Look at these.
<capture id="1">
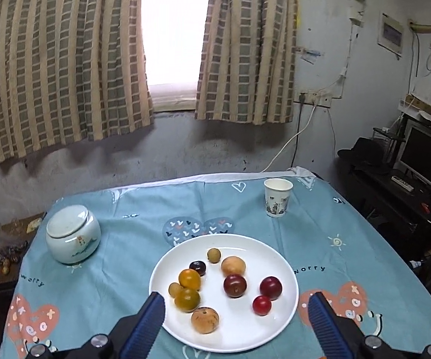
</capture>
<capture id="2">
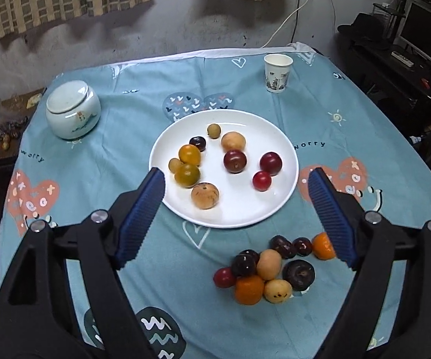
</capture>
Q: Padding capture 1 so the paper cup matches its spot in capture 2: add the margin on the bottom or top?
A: Bottom
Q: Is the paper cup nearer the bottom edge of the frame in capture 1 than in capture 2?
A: Yes
